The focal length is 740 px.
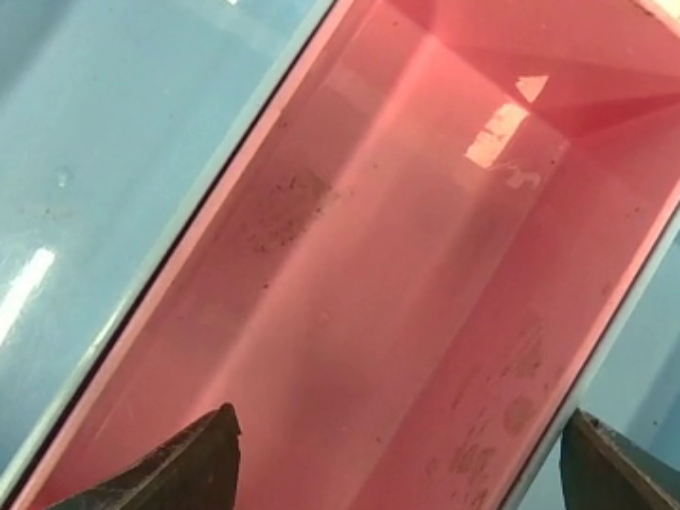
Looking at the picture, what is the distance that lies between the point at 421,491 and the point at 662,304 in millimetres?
103

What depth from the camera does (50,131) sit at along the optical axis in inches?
7.40

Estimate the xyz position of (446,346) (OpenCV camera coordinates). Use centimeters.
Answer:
(3.0, 2.5, 20.3)

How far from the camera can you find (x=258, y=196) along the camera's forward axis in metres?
0.195

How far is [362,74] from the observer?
0.201 metres

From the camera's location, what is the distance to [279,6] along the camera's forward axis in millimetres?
198

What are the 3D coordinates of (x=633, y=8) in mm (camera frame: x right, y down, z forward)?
(56, -47, 141)

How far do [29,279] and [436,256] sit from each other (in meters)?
0.103

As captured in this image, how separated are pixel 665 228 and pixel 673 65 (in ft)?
0.111

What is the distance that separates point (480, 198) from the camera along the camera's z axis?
0.206 metres

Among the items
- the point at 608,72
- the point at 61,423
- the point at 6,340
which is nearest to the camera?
the point at 61,423

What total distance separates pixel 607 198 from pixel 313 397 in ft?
0.297

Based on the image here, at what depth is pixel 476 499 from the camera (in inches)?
5.43

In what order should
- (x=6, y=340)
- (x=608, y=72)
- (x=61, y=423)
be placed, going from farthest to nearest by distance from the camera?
(x=6, y=340), (x=608, y=72), (x=61, y=423)

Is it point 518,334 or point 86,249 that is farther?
point 86,249

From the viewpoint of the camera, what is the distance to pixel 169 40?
0.633 ft

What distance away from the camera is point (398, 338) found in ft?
0.660

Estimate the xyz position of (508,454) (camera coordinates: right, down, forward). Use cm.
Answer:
(3.2, 3.8, 13.7)

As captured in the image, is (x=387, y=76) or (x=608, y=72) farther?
(x=387, y=76)

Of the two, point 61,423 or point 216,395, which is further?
point 216,395

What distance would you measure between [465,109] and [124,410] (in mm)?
120

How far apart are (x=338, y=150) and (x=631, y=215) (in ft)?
0.265

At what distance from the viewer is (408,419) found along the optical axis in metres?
0.196
